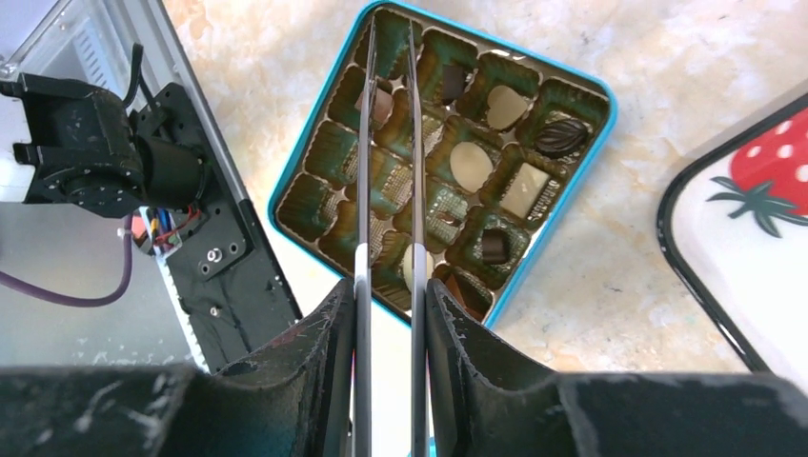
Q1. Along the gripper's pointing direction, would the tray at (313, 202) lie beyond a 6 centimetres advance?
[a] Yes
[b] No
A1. [a]

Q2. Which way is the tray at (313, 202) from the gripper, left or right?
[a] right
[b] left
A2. [b]

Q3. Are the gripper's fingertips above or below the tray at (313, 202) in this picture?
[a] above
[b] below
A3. [b]

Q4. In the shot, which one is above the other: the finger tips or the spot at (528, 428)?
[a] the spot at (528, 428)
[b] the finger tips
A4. [b]

